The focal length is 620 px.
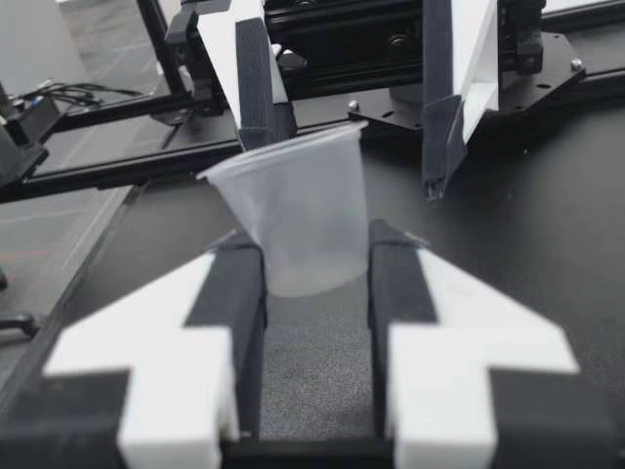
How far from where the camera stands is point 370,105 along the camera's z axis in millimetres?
580

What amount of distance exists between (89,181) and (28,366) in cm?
28.7

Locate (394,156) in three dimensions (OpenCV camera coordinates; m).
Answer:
(0.072, -0.074, 0.533)

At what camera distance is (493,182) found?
0.461m

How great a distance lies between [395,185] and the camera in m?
0.494

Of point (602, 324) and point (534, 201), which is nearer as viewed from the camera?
point (602, 324)

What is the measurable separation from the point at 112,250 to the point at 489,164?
31.4 centimetres

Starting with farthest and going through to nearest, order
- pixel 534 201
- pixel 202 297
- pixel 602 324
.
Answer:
pixel 534 201 > pixel 602 324 > pixel 202 297

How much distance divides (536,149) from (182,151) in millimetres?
340

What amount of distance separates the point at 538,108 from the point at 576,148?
0.220ft

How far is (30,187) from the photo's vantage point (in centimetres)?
68.5

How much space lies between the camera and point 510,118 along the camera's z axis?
19.37 inches

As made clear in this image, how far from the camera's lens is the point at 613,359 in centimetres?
30.3

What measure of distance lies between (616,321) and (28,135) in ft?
2.111

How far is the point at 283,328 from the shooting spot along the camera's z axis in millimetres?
383

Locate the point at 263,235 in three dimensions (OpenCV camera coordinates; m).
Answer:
(-0.008, -0.001, 0.111)

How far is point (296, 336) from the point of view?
1.228ft

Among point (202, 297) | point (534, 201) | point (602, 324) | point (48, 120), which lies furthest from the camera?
point (48, 120)

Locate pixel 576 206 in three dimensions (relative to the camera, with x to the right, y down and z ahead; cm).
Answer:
(17.7, -2.4, 41.2)

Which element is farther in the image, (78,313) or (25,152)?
(25,152)

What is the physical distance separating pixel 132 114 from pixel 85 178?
17.3cm

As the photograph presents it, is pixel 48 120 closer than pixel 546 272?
No

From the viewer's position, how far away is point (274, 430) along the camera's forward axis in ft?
1.043
